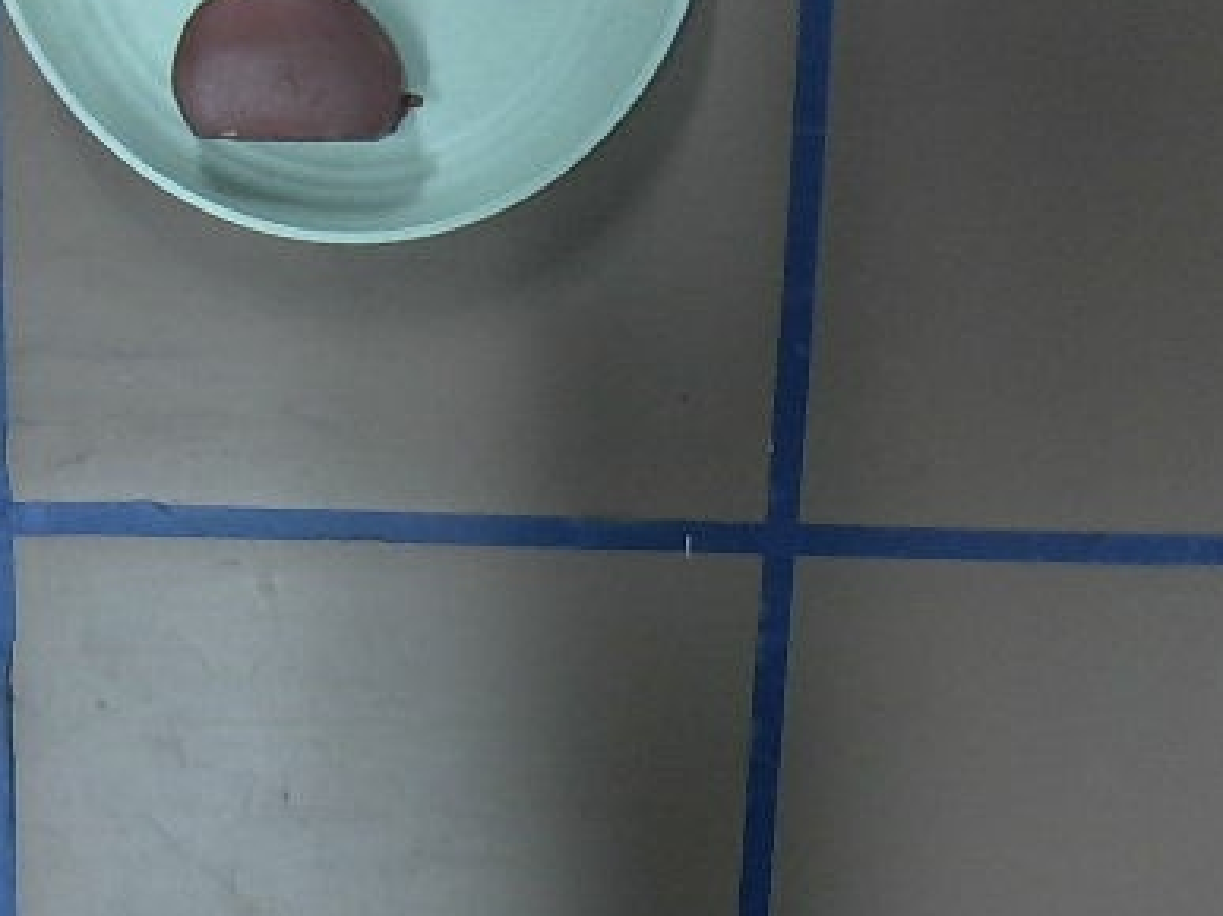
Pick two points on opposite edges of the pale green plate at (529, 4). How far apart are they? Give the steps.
Real size ~ 17.9 cm
Edge pixels: (23, 37), (674, 37)
Size in pixels = 674 - 23 = 651 px
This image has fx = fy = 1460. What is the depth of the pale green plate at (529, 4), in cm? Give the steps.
Distance from the camera = focal length * real size / size in pixels = 1460 * 17.9 / 651 = 40.1 cm
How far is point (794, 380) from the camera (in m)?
0.448
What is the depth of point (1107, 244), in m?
0.444
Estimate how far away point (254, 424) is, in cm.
44.6
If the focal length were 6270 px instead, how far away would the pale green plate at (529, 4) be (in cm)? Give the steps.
Distance from the camera = focal length * real size / size in pixels = 6270 * 17.9 / 651 = 172.4 cm
